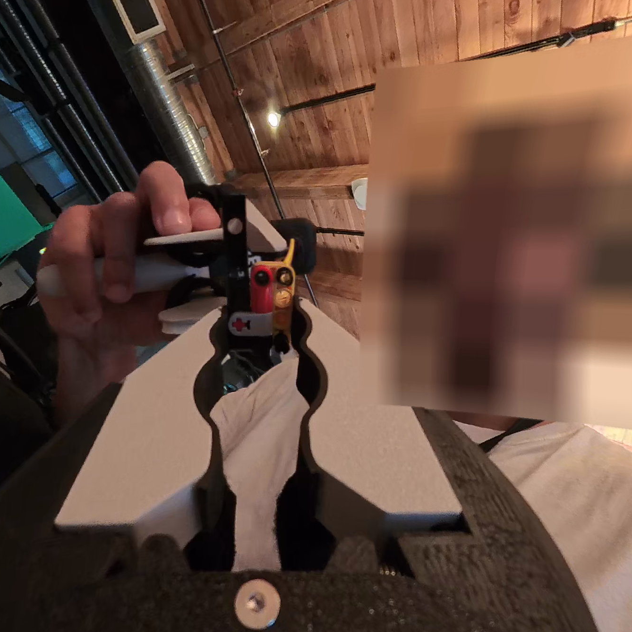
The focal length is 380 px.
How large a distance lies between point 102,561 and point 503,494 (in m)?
0.068

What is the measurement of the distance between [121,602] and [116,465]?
0.088 feet

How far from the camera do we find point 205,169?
374.5cm

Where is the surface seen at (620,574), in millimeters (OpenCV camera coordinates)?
(189, 167, 263)

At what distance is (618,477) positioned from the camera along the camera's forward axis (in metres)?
0.328

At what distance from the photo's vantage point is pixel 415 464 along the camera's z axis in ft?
0.245

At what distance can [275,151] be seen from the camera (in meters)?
4.034

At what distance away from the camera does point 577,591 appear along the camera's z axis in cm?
5.9

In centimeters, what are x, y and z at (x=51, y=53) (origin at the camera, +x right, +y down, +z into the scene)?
(-331.5, -321.5, 446.9)

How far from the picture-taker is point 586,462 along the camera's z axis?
1.120ft

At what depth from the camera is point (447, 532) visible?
0.211 feet

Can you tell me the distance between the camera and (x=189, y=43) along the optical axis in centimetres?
382.6

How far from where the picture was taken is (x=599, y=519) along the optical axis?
0.296 meters

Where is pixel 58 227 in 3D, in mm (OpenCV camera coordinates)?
(-153, -51, 207)
